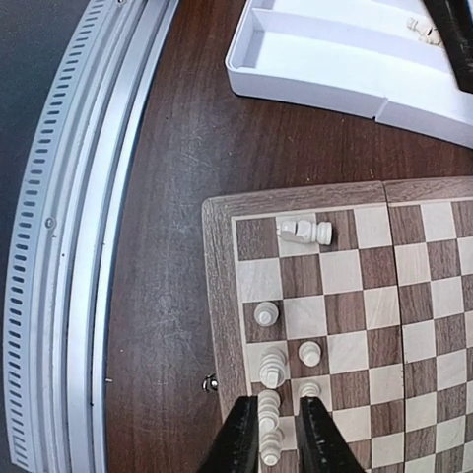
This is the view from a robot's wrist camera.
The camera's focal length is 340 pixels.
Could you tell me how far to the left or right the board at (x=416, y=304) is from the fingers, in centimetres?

The lateral shift required before the jaws line up with the board at (x=416, y=304) is 10.8 centimetres to the right.

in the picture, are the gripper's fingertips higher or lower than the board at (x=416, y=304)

The gripper's fingertips are lower in the picture.

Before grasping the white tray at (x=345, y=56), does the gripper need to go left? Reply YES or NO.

NO

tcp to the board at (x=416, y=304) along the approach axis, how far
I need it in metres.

The board at (x=416, y=304) lies ahead of the gripper tips, along the gripper axis, by 0.134 metres.

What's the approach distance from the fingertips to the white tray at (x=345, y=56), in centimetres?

Ignoring sideways offset, the white tray at (x=345, y=56) is ahead of the fingertips along the tool axis by 27.5 centimetres.

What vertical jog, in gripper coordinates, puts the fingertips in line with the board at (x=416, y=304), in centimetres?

The gripper's vertical error to the board at (x=416, y=304), expressed in its own frame, is 5.9 centimetres down.

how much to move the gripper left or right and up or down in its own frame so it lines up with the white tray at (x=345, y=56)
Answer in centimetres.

Aligning the claw with the white tray at (x=345, y=56) in gripper coordinates takes 6.8 centimetres to the right and 12.9 centimetres up.

